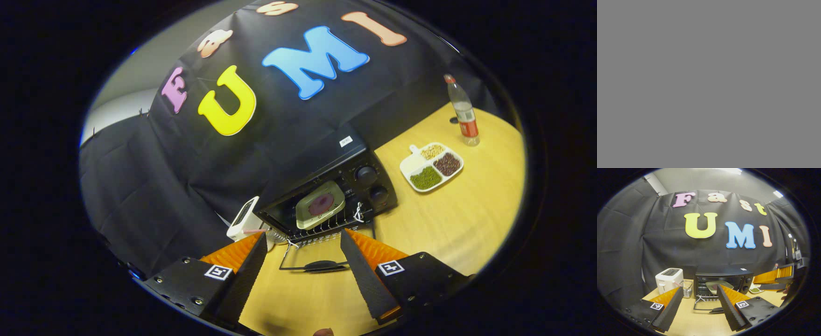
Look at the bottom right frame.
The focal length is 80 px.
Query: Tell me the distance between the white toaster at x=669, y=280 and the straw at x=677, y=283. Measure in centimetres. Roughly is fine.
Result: 6 cm.
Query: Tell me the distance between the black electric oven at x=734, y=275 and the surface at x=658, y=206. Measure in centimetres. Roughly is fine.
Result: 120 cm.
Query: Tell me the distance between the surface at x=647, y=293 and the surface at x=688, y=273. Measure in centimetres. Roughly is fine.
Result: 64 cm.
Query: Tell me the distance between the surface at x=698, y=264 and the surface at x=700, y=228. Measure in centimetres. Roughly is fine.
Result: 40 cm.
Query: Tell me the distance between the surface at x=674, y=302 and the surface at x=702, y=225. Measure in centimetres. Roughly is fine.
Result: 75 cm.
